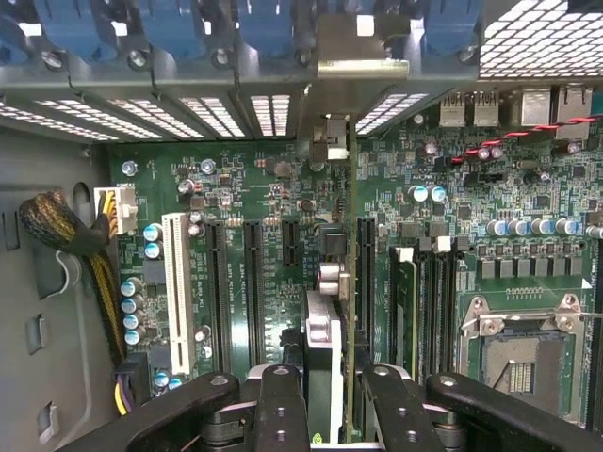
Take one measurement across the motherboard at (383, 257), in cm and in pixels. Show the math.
Physical span ≈ 27.4 cm
Edges: (119, 239), (595, 273)
Apparent span = √((595 - 119)² + (273 - 239)²) = 477 px
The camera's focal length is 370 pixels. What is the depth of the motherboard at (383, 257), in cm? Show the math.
Distance = focal length × physical span / apparent span = 370 × 27.4 / 477 = 21.3 cm
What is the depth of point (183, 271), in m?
0.19
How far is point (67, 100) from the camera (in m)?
0.10
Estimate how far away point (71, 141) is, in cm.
17.2
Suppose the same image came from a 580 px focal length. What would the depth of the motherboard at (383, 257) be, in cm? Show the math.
Distance = focal length × physical span / apparent span = 580 × 27.4 / 477 = 33.3 cm
